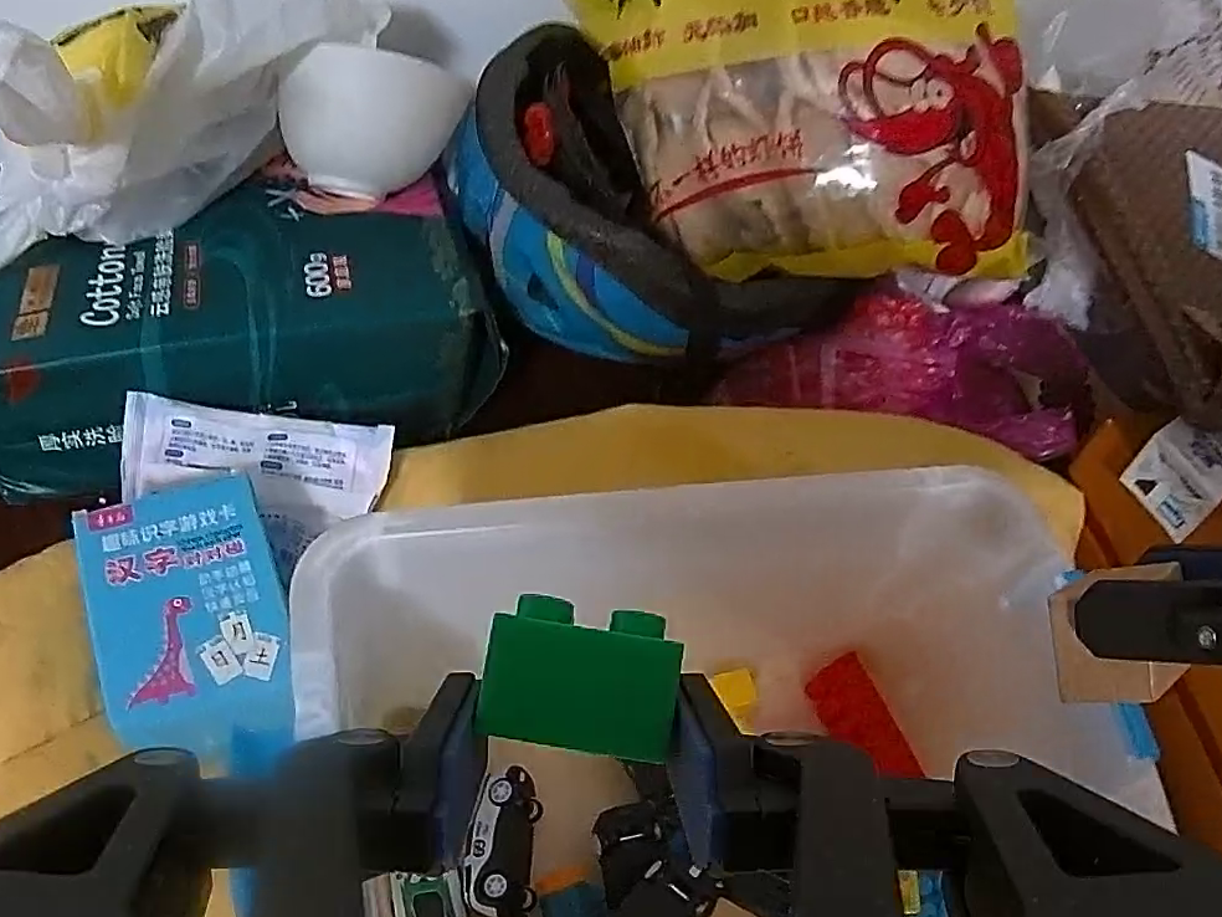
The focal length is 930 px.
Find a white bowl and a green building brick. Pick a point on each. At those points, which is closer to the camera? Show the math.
White bowl: pixel (365, 116), depth: about 40.3 cm
Green building brick: pixel (579, 684), depth: about 13.7 cm
Compare the depths: 13.7 < 40.3
Closer: green building brick
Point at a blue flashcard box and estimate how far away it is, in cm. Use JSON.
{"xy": [185, 619], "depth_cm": 32.6}
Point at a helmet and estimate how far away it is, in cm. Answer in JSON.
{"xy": [601, 265], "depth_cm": 41.8}
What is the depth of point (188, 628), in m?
0.324
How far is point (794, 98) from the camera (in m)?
0.422
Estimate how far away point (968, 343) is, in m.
0.481
